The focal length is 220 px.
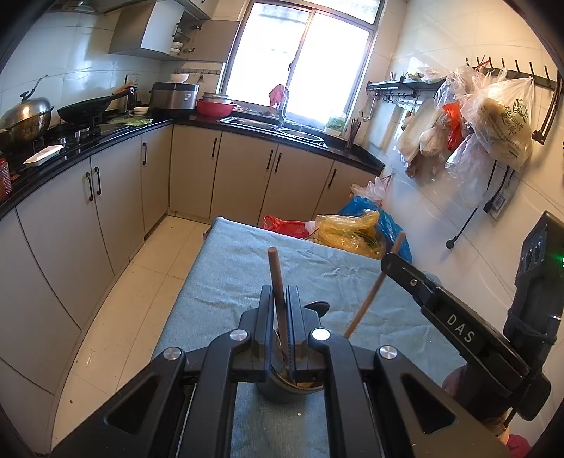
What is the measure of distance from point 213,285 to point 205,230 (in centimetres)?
128.5

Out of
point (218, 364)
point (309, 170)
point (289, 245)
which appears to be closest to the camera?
point (218, 364)

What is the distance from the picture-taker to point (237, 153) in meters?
1.279

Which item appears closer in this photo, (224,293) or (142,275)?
(224,293)

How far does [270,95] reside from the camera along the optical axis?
1302 mm

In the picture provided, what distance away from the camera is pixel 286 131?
141.7 centimetres

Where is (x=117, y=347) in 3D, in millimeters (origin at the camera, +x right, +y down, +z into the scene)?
(-743, 512, 683)

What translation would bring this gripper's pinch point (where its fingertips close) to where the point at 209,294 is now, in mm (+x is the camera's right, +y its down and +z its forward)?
(-111, 59, 193)

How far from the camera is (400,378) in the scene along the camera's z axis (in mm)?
51

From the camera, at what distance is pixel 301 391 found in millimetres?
168

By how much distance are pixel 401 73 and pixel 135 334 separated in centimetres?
233.0

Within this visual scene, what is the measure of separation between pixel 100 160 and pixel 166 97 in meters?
0.655

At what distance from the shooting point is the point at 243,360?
0.226 ft

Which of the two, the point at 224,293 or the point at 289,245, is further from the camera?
the point at 289,245

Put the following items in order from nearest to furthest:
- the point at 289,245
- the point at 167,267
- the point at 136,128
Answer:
1. the point at 289,245
2. the point at 136,128
3. the point at 167,267

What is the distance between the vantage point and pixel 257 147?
1.257 meters

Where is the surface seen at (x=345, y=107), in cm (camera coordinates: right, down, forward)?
(57.7, -112.2, 160.2)

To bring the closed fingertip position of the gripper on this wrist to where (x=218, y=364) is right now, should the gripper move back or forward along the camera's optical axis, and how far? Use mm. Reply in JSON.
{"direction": "back", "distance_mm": 69}

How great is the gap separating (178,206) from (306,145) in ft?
3.414

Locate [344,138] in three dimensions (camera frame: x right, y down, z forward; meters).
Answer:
(0.557, -0.835, 1.665)

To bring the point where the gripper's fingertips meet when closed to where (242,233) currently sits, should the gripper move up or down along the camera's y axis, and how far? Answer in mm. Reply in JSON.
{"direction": "up", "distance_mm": 39}

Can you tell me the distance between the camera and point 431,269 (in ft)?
2.320

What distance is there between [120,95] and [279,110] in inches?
44.71

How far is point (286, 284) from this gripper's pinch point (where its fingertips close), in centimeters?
26.8

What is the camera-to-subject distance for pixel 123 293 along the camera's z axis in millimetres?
914

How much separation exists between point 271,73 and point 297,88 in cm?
27.3

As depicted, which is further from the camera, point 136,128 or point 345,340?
point 136,128
